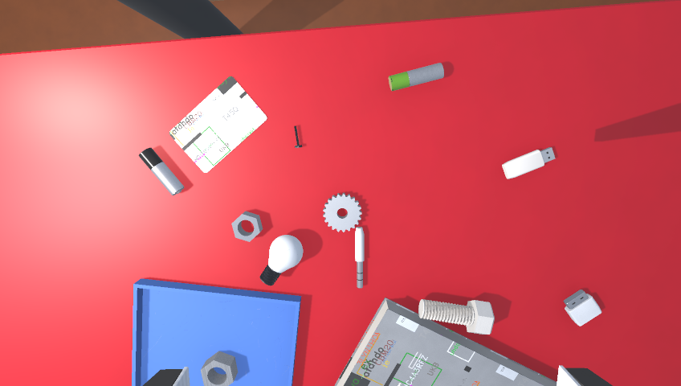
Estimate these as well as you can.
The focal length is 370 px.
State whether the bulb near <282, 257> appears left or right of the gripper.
Left!
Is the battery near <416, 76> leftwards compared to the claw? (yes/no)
No
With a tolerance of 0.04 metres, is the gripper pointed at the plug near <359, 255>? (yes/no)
No
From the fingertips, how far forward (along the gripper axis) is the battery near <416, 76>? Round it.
Close to 26 centimetres.
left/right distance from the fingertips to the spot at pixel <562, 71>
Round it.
21 centimetres right, roughly.
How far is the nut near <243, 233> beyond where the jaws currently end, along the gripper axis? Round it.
27 centimetres from the fingertips.
